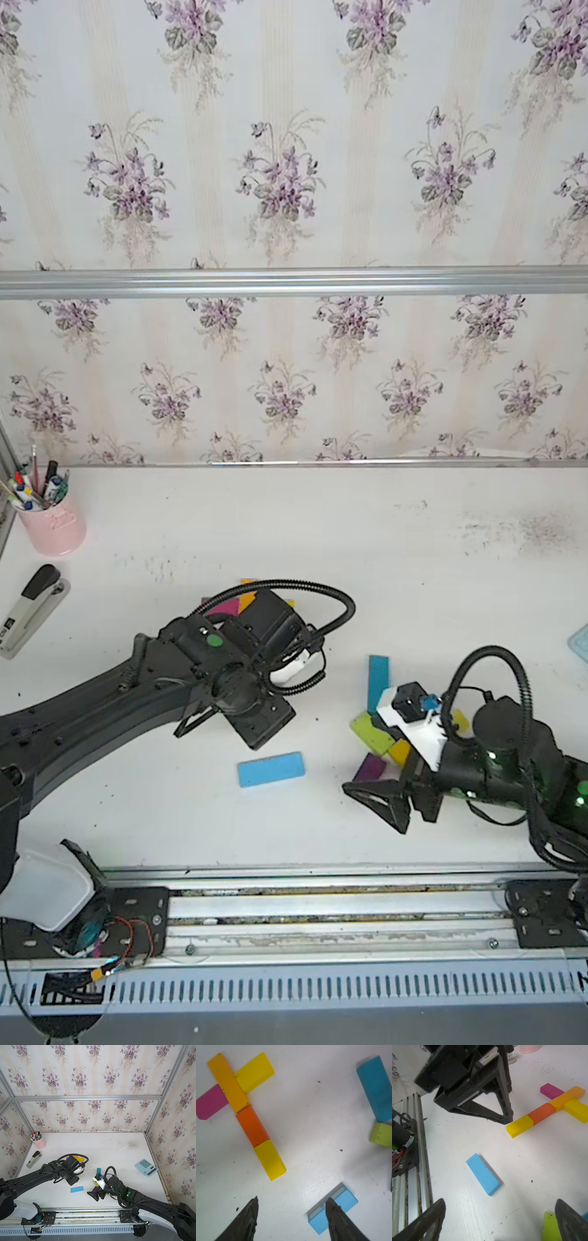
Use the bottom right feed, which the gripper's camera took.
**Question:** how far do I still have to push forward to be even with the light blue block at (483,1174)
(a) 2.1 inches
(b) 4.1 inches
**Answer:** b

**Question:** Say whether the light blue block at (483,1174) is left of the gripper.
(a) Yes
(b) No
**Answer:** a

